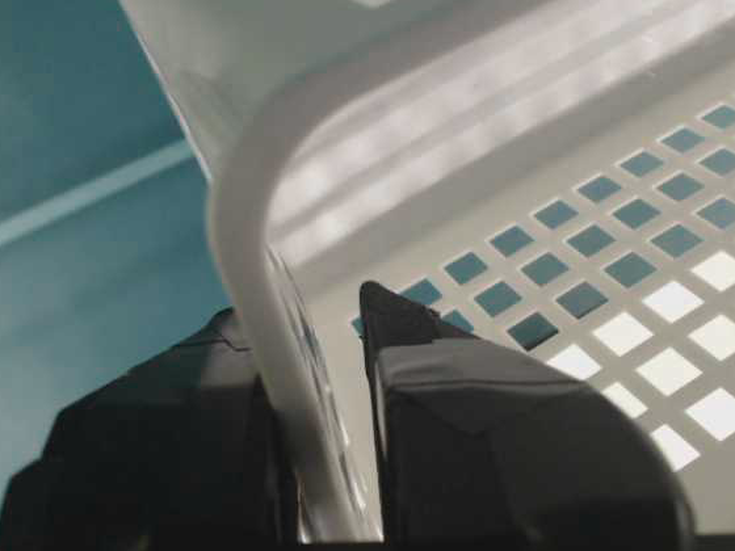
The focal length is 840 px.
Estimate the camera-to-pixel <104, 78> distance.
About 0.537 m.
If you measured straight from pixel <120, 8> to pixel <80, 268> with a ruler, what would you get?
About 0.177 m.
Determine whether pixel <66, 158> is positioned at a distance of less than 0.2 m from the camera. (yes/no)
No.
